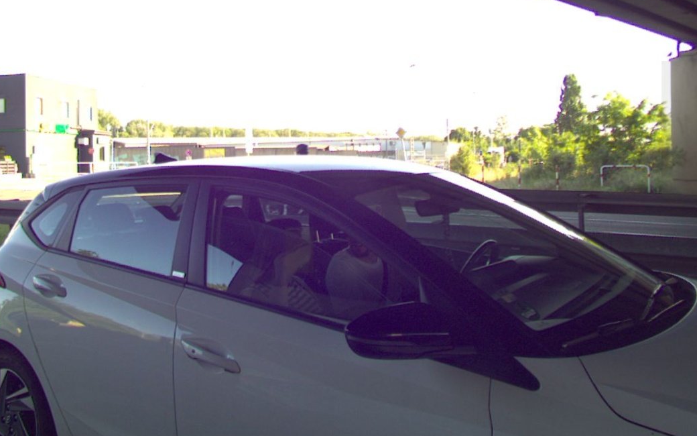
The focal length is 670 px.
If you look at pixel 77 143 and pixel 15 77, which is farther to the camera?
pixel 77 143

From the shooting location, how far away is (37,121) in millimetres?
45538

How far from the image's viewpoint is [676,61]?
23235mm

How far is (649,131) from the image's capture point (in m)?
51.4

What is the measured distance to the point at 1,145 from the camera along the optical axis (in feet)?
146

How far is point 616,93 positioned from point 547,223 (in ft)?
172

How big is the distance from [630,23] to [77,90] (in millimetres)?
43368

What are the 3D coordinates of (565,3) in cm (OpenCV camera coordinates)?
(507, -501, 1653)

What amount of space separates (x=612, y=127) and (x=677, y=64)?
31349 millimetres

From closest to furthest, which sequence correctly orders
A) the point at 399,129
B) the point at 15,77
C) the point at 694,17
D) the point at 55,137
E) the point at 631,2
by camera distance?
the point at 631,2, the point at 694,17, the point at 399,129, the point at 15,77, the point at 55,137

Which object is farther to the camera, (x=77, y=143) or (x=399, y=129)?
(x=77, y=143)

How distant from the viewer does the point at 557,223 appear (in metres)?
2.87

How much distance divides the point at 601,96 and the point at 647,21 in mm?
36711

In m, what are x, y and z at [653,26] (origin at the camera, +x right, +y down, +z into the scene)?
(8.47, -5.34, 20.12)

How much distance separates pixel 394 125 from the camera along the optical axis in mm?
30983

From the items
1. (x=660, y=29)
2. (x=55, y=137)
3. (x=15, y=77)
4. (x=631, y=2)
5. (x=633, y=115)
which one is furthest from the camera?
(x=633, y=115)

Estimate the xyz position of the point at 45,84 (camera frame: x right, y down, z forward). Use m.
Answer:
(-22.47, -9.53, 46.31)

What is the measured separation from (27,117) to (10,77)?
3131 millimetres

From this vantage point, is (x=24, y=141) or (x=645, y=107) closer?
(x=24, y=141)

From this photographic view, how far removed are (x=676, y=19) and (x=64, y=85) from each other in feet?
141

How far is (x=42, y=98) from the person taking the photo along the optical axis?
46044 millimetres

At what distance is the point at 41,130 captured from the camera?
46.0 metres

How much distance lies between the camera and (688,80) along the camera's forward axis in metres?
23.1
